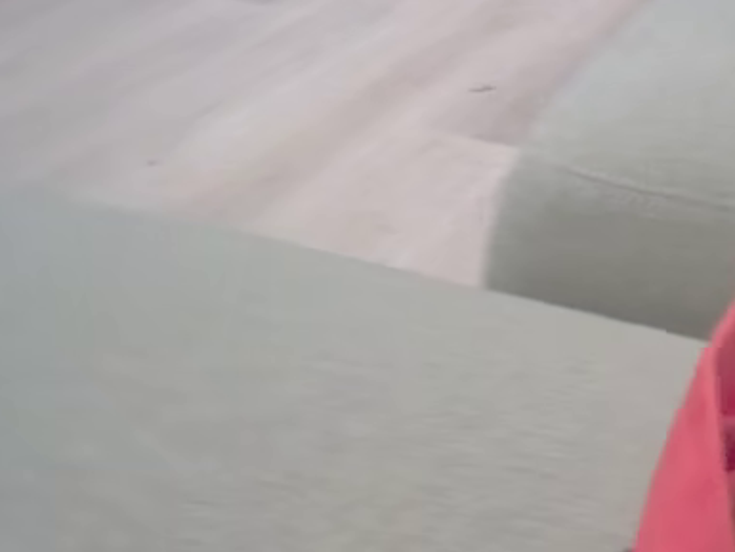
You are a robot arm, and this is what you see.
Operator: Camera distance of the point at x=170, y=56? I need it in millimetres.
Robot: Roughly 1714 millimetres
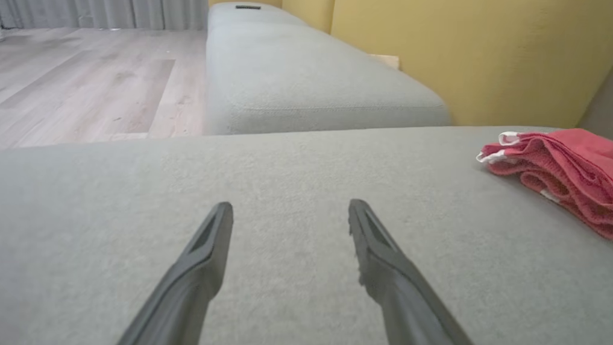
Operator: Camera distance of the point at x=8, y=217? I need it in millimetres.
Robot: Roughly 218 millimetres
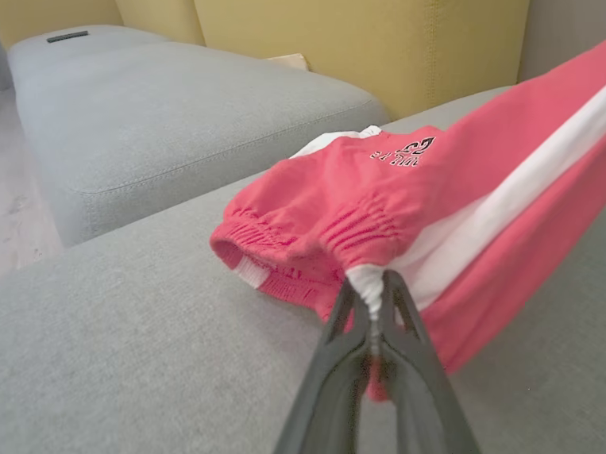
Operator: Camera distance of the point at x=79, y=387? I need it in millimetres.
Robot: Roughly 215 millimetres
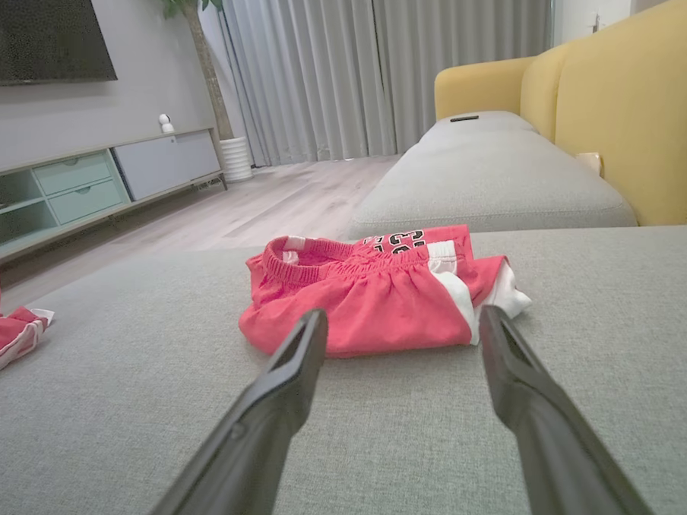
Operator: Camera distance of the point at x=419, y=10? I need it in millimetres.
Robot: Roughly 3387 millimetres
